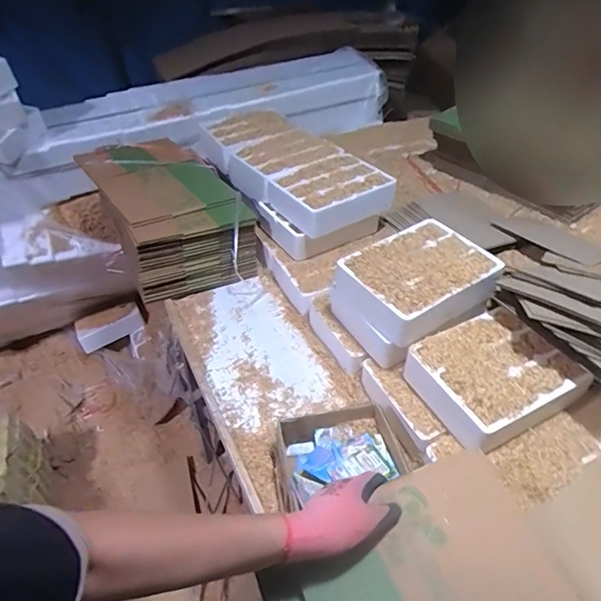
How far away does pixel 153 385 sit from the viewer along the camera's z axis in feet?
5.433

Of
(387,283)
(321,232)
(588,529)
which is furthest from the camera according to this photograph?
(321,232)

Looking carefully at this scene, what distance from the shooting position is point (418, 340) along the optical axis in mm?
783

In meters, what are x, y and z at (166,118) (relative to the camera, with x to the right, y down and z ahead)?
(-0.410, -0.554, 1.425)

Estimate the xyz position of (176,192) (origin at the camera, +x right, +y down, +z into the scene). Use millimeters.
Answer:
(-288, -253, 1088)

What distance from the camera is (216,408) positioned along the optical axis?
844 mm

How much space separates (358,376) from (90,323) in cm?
122.5

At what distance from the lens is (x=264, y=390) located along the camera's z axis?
890 millimetres

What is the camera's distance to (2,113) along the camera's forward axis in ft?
3.740

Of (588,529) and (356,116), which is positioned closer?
(588,529)

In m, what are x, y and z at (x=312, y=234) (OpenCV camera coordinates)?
(0.027, -0.144, 1.020)

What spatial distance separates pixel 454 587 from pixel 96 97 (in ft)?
5.099

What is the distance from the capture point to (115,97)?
1.496 metres

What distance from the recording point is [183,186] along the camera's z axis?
3.714 feet

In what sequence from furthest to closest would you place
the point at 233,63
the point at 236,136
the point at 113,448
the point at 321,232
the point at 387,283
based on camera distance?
the point at 233,63 > the point at 113,448 > the point at 236,136 > the point at 321,232 > the point at 387,283

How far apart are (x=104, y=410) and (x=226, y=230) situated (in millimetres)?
1004

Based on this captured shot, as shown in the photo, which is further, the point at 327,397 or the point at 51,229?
the point at 51,229

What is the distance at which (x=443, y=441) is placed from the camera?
725mm

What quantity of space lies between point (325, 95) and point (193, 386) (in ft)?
3.510

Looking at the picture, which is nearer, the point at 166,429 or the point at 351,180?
the point at 351,180

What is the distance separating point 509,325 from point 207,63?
1.708 meters

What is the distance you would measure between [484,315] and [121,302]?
1355mm

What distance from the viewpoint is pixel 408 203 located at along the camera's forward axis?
121.7 cm
